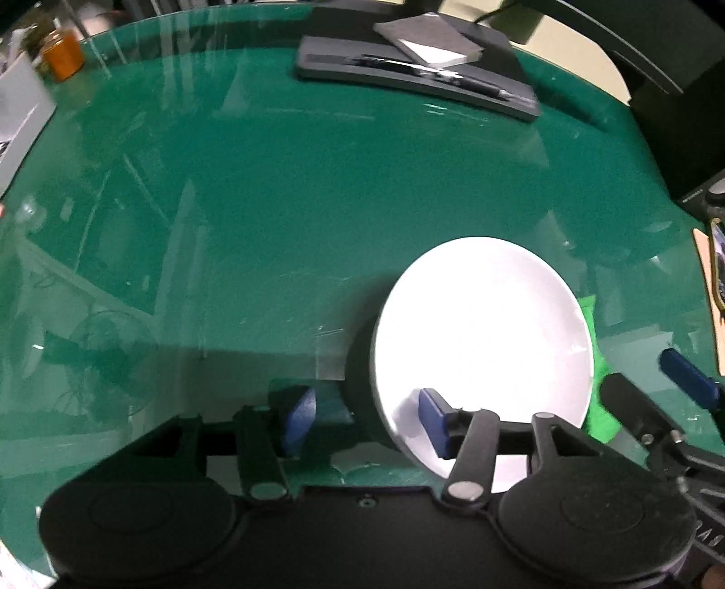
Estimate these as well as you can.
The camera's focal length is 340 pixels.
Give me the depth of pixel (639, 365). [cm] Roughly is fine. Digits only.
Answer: 21
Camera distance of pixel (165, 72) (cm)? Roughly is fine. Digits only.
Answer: 21
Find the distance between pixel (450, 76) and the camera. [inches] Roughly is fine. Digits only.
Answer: 9
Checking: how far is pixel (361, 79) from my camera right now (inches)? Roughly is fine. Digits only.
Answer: 9
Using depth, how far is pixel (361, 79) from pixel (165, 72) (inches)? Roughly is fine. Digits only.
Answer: 7
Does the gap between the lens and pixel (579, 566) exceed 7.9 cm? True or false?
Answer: false
